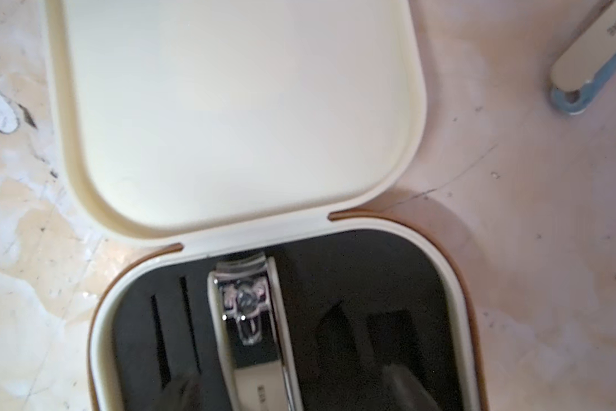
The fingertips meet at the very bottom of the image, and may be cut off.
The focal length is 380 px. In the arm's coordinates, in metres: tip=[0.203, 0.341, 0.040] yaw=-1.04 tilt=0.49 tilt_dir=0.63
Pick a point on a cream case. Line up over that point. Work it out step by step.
Cream case: at (240, 62)
Going straight down, the gripper lands at: (288, 374)
Gap right in the picture ≈ -0.016 m
Gap up in the picture ≈ 0.089 m
Picture right, in the arm's axes = (cos(yaw), sin(yaw)) = (cos(-1.04), sin(-1.04)) = (0.506, -0.862)
Picture up, in the arm's axes = (-sin(yaw), cos(yaw)) = (0.862, 0.506)
Move = gap right * picture right + gap up * picture up = -0.016 * (0.506, -0.862) + 0.089 * (0.862, 0.506) = (0.069, 0.059) m
Target = tip + move = (0.203, 0.341) + (0.069, 0.059) = (0.272, 0.400) m
Distance to move = sqrt(0.069^2 + 0.059^2) = 0.091 m
Already lined up (within 0.02 m)? 0.091 >= 0.02, so no
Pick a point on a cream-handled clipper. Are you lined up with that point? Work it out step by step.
Cream-handled clipper: at (257, 335)
Going straight down, the gripper lands at: (288, 374)
Gap right in the picture ≈ -0.010 m
Gap up in the picture ≈ 0.011 m
Picture right, in the arm's axes = (cos(yaw), sin(yaw)) = (cos(-1.04), sin(-1.04)) = (0.506, -0.862)
Picture up, in the arm's axes = (-sin(yaw), cos(yaw)) = (0.862, 0.506)
Move = gap right * picture right + gap up * picture up = -0.010 * (0.506, -0.862) + 0.011 * (0.862, 0.506) = (0.004, 0.014) m
Target = tip + move = (0.203, 0.341) + (0.004, 0.014) = (0.207, 0.355) m
Distance to move = sqrt(0.004^2 + 0.014^2) = 0.015 m
Lined up (within 0.02 m)? 0.015 < 0.02, so yes
